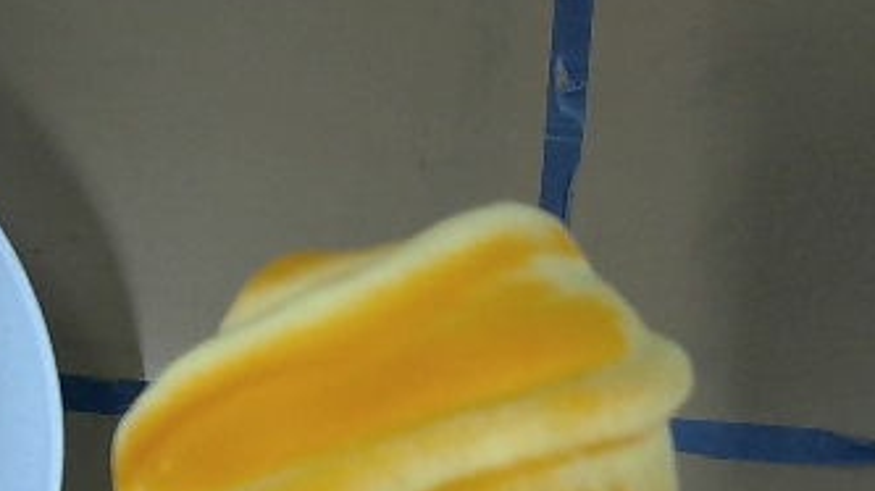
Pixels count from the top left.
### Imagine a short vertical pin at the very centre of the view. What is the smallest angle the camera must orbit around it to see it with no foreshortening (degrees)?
roughly 89 degrees

